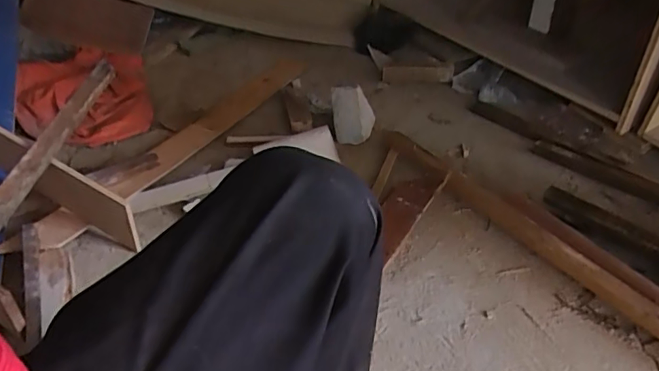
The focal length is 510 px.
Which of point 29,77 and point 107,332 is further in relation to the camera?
point 29,77

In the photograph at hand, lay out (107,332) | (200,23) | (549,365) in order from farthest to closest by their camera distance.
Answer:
(200,23), (549,365), (107,332)

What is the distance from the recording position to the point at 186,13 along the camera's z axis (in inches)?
63.70

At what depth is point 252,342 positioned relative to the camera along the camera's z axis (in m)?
0.303

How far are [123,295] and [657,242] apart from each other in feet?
3.008

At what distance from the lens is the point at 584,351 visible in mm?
790

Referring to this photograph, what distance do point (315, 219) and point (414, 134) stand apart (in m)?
1.091

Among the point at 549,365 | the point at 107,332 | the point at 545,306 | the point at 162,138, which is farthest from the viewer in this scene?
the point at 162,138

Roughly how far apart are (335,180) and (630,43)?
1.424 metres

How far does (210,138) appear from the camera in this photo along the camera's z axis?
122.7 cm

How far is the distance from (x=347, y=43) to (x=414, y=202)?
804 millimetres

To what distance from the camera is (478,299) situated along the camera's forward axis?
2.852ft

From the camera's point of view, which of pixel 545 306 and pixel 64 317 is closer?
pixel 64 317

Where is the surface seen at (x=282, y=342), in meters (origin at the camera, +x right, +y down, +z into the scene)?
(-0.028, 0.095, 0.309)

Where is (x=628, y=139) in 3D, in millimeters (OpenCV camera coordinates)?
(687, -106, 1171)

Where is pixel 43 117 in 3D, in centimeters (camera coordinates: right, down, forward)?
(-69.9, -16.5, 124.2)

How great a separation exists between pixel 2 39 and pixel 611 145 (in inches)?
58.95

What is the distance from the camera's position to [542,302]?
857 mm

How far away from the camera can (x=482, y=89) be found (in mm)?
1386

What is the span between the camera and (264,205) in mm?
305

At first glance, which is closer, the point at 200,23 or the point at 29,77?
the point at 29,77

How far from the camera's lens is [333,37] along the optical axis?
1.604 m

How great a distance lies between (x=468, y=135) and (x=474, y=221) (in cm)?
37.6
